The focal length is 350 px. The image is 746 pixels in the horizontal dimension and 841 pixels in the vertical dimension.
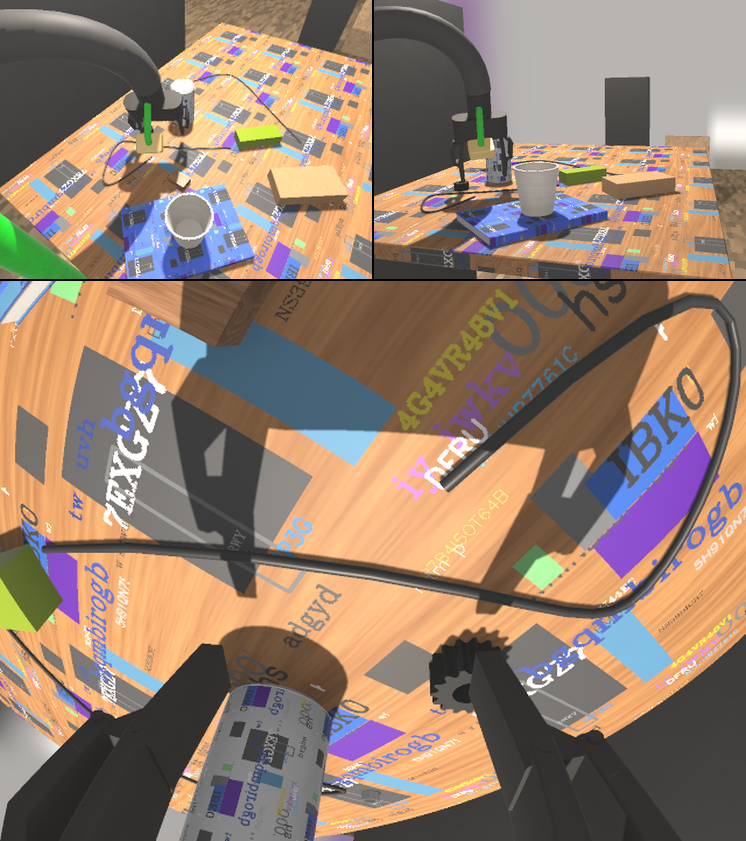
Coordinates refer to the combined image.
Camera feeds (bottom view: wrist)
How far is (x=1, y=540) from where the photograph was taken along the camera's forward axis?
144 millimetres

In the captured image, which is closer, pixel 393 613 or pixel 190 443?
pixel 190 443

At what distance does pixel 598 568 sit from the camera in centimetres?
12.6

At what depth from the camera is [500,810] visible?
460 mm

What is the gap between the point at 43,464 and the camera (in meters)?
0.113

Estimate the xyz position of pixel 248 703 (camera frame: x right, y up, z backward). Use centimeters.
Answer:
(-6.6, -7.5, -17.0)

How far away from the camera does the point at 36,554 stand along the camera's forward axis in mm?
147

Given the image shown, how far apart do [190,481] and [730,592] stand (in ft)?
0.901

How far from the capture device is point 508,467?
0.351 ft

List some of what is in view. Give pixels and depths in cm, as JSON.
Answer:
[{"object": "can", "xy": [262, 769], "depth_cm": 14.0}, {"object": "gear", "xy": [455, 674], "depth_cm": 14.3}, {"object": "block", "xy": [25, 590], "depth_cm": 13.7}, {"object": "nut", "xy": [370, 797], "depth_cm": 27.4}]

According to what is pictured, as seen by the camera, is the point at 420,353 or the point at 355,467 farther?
the point at 355,467

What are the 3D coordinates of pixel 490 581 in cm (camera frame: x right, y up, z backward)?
(4.6, -0.8, -13.4)

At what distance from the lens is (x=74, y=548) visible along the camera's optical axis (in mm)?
135

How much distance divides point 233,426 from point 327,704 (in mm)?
155

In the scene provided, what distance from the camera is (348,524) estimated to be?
12.4 cm

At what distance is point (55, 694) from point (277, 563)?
0.390m

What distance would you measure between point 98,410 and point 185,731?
12.1 centimetres

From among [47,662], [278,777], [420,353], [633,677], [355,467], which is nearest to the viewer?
[420,353]
